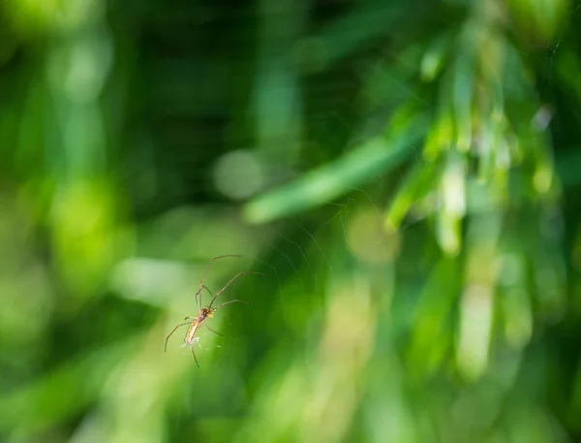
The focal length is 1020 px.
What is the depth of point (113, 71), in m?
0.316
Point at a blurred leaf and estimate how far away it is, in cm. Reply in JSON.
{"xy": [341, 172], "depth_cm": 23.9}
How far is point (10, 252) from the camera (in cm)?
36.4
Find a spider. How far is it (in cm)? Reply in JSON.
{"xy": [206, 309], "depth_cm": 30.0}
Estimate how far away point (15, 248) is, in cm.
36.3
